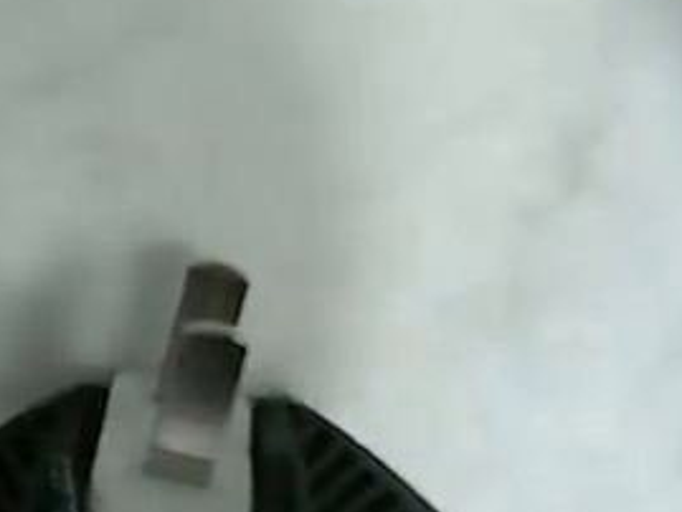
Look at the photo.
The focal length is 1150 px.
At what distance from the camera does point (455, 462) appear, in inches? Approximately 5.9 inches.
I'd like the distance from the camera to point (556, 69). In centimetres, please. It's roughly 13.2 centimetres from the lens.
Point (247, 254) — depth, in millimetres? The camera is 135 millimetres from point (247, 254).
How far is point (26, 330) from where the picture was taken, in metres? About 0.134 metres from the camera.
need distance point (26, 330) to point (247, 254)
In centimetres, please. About 2.8 centimetres, straight-line.
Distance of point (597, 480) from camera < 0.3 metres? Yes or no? Yes.
